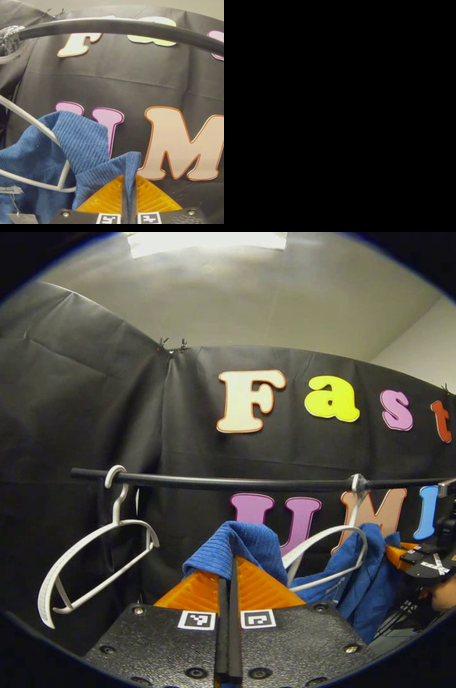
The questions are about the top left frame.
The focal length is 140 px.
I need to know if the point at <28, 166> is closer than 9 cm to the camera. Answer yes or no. no
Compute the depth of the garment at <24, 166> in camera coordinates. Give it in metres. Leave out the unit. 0.139
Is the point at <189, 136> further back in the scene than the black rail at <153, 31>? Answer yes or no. yes
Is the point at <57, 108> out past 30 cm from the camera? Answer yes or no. yes
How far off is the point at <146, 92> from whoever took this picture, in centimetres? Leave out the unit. 47.9
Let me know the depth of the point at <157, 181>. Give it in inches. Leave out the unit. 16.3
